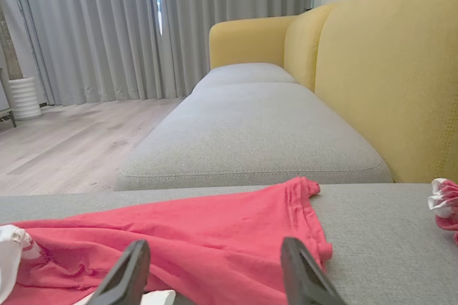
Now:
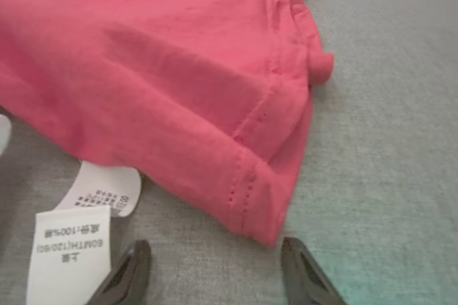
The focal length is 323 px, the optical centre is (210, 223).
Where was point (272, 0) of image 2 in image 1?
[291, 208]
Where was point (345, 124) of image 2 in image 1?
[343, 286]
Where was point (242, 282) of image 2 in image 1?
out of view
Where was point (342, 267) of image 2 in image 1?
out of view
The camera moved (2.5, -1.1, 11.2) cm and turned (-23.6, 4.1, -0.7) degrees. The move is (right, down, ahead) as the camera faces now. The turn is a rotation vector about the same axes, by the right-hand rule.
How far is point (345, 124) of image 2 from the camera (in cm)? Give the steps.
Same point in image 1: (343, 286)
Lens distortion: small
Corrected for the turn = (343, 286) rotated by (23.6, -4.1, 0.7) degrees = (317, 153)
Disparity in y = 153 − 124 = 29 px
Pixels from centre = 153 − 223 = -70 px
Depth = (focal length × move down − pixels from centre × move ahead) / disparity = (323 × (-1.1) − (-70) × 11.2) / 29 = (-355.3 − (-784)) / 29 = 428.7 / 29 = 14.8 cm
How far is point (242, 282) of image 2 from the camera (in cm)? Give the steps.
Same point in image 1: out of view, so can't triangulate
Estimated depth ≈ 9.9 cm
